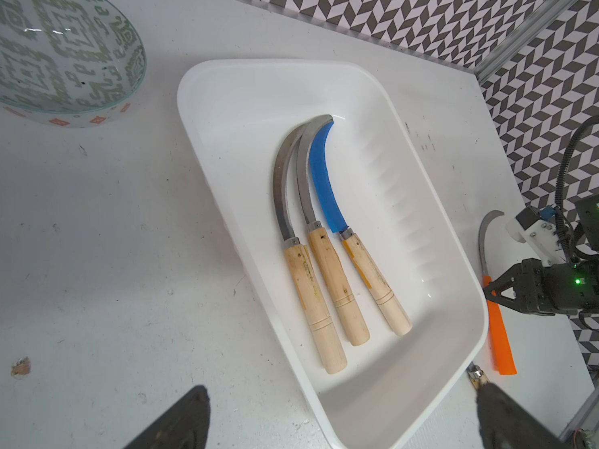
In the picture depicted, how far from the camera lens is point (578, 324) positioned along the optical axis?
0.525 m

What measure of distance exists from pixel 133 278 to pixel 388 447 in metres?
0.247

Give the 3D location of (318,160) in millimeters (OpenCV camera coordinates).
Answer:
(29, -75, 351)

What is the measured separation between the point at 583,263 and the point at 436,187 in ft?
0.734

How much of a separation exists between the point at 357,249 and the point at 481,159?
430 mm

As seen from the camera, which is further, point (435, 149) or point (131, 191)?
point (435, 149)

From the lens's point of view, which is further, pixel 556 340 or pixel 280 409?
pixel 556 340

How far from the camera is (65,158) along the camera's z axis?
258 millimetres

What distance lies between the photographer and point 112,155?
27.2 cm

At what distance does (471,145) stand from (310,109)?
15.51 inches

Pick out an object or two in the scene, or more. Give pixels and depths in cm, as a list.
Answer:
- patterned round bowl (33, 51): 25.6 cm
- white storage box (255, 117): 34.2 cm

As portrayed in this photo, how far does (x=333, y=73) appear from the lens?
1.146ft

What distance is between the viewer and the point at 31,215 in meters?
0.236

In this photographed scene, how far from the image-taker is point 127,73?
10.50 inches

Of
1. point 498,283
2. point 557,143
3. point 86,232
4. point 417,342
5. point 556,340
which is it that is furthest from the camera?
point 557,143

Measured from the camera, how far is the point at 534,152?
58.9cm

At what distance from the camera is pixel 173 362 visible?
0.776 ft

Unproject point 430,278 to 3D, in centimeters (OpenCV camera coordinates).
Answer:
(18.3, 7.1, 35.5)
